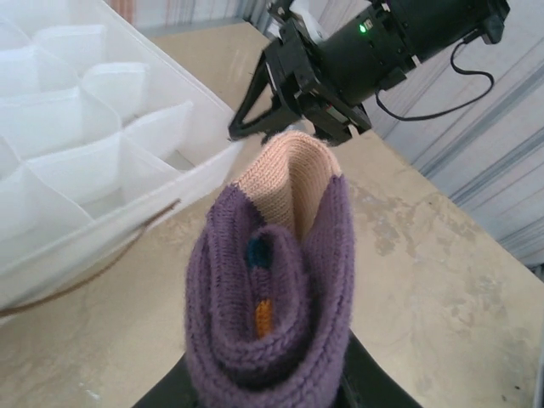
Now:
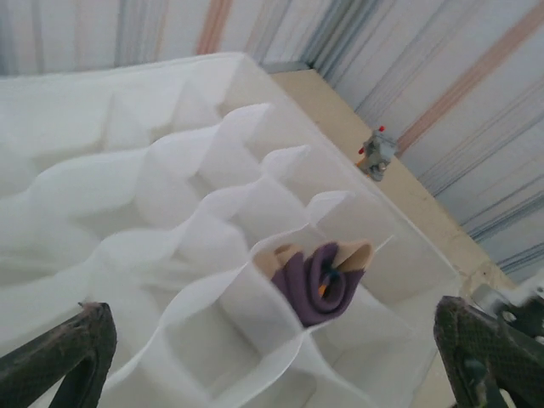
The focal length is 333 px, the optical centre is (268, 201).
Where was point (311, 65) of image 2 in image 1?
[248, 19]
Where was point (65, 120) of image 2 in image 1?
out of view
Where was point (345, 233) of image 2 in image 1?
hidden
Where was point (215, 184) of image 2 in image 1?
hidden
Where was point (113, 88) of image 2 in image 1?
out of view
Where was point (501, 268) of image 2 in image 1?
[454, 199]
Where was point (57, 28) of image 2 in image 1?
out of view
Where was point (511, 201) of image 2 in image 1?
[454, 130]
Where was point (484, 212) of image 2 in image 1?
[431, 145]
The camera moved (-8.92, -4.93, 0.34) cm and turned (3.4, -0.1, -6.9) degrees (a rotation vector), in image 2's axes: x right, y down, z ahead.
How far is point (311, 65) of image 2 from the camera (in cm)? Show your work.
In image 1: (248, 19)
Lens distortion: small
With the camera's turn undone = (248, 19) rotated by (-3.4, 0.1, 6.9) degrees = (269, 43)
Shift in x = 269 - 311 = -42 px
Pixels from centre = 269 - 268 = 1 px
Depth = (focal length × move right - pixels from centre × move ahead) / shift = (333 × (-8.92) - 1 × 0.34) / (-42) = (-2970.36 - 0.34) / (-42) = -2970.7 / (-42) = 70.7 cm
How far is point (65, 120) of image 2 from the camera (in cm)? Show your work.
In image 1: out of view, so can't triangulate
Estimated depth ≈ 25.5 cm
